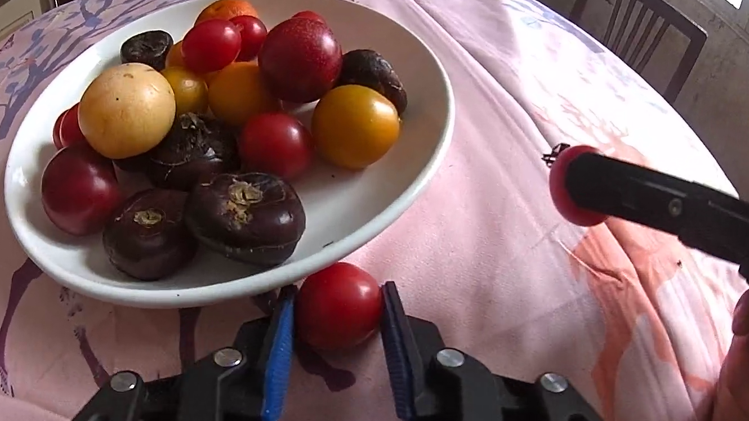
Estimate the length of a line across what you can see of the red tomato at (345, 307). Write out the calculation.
Physical span ~ 2.8 cm
Opposite edges: (296, 307), (382, 307)
Span in pixels = 382 - 296 = 86 px
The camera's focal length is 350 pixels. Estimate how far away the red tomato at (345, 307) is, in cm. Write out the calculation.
Depth = focal length * physical span / span in pixels = 350 * 2.8 / 86 = 11.4 cm
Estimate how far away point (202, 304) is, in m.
0.094
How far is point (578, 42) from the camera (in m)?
0.295
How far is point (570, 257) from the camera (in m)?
0.143
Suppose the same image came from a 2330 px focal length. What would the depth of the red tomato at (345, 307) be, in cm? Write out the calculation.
Depth = focal length * physical span / span in pixels = 2330 * 2.8 / 86 = 75.9 cm
